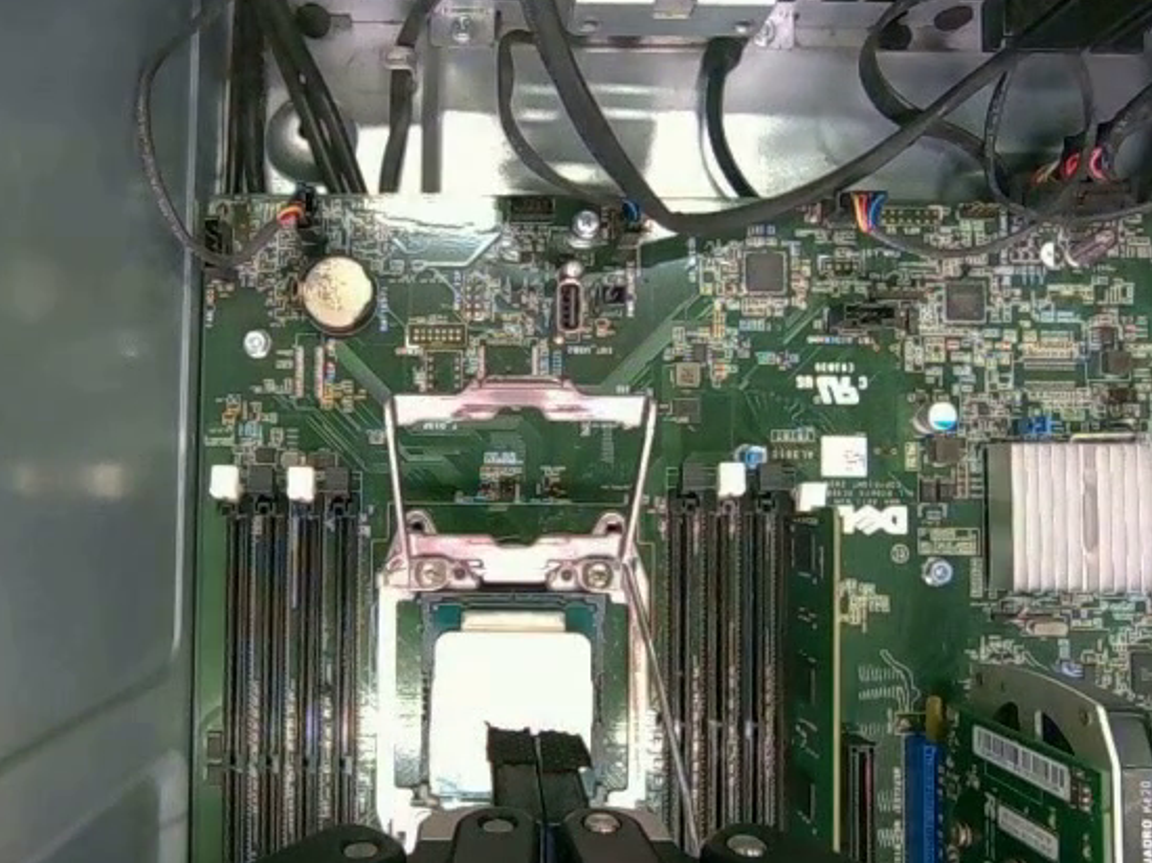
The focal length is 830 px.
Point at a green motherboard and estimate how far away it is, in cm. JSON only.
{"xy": [809, 405], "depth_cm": 23.9}
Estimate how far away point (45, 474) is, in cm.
16.3
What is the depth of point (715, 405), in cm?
24.0
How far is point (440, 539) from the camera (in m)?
0.235
